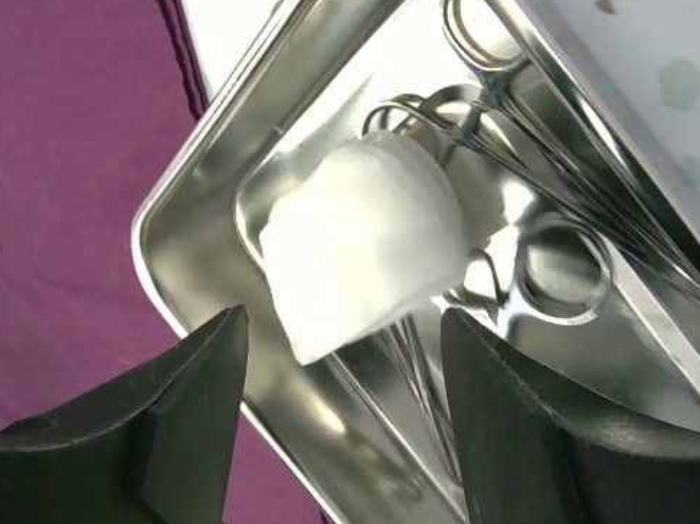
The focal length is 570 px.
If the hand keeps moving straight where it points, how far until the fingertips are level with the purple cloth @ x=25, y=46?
5.7 inches
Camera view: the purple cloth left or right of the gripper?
left
